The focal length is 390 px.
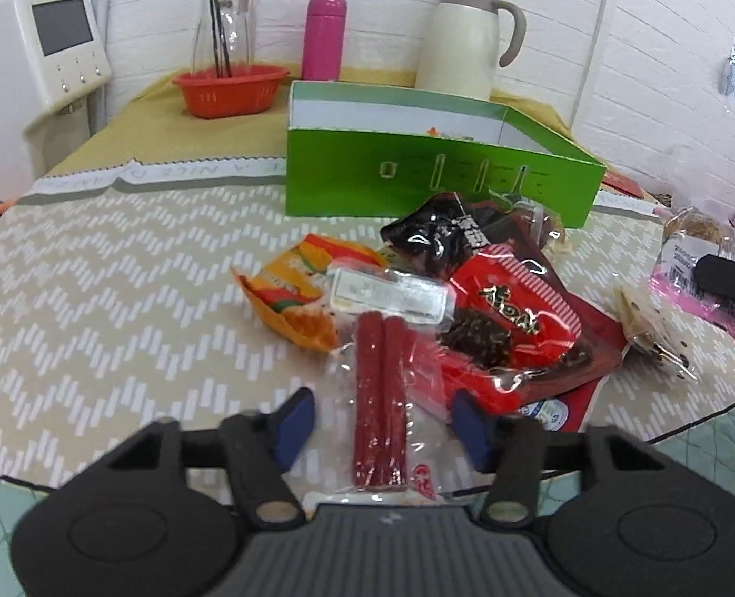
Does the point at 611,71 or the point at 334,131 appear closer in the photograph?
the point at 334,131

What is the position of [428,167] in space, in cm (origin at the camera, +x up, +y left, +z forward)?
(9.5, -4.4, 27.1)

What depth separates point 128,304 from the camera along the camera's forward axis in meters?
0.196

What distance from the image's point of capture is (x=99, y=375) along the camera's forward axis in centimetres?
15.7

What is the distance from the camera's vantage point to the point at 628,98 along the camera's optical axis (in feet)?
2.188

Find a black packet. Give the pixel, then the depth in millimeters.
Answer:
[435, 237], 215 millimeters

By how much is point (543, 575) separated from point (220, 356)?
16.7 cm

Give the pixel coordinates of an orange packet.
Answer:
[290,289]

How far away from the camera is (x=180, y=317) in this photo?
194 mm

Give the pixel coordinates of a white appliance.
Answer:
(25,68)

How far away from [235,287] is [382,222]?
12.4cm

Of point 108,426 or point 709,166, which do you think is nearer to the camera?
point 108,426

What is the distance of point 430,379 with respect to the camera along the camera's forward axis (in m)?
0.145

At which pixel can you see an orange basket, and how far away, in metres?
(230, 89), 0.452 metres

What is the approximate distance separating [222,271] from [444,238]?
13.2 cm

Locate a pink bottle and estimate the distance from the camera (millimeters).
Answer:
[323, 37], 497 millimeters

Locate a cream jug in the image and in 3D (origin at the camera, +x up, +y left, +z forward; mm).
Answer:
(467, 42), at (396, -146, 498)

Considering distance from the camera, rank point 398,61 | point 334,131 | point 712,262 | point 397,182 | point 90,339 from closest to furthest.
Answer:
1. point 712,262
2. point 90,339
3. point 334,131
4. point 397,182
5. point 398,61

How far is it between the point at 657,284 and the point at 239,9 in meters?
0.588

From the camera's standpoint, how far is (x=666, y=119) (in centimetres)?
69.9

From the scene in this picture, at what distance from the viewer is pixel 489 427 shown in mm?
97

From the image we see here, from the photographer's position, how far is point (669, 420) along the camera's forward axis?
0.548 ft

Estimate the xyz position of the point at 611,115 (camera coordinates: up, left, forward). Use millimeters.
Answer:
(423, -545, 695)
